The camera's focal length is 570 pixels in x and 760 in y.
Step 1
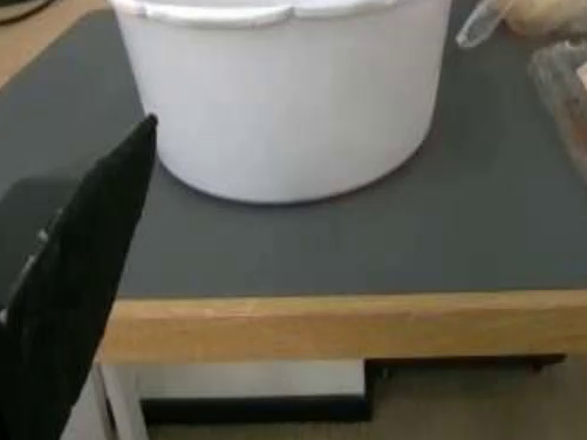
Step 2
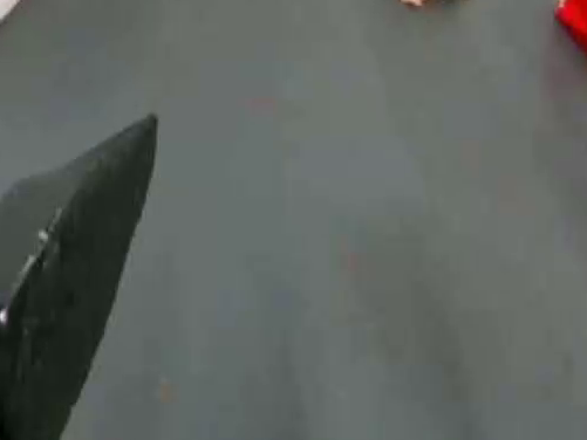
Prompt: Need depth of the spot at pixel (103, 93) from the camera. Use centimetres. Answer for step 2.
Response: ~22.4 centimetres.

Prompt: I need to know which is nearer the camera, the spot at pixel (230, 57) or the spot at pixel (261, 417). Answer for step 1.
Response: The spot at pixel (230, 57).

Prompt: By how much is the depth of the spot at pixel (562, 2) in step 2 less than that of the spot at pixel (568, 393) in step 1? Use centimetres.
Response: 71.5 centimetres.

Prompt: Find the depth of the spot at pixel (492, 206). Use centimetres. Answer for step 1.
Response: ~31.5 centimetres.

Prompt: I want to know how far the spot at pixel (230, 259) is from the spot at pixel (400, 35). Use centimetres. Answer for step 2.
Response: ~19.7 centimetres.

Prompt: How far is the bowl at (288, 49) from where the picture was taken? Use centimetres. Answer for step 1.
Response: ~27.7 centimetres.

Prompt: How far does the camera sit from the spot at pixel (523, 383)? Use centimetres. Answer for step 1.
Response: ~129.8 centimetres.

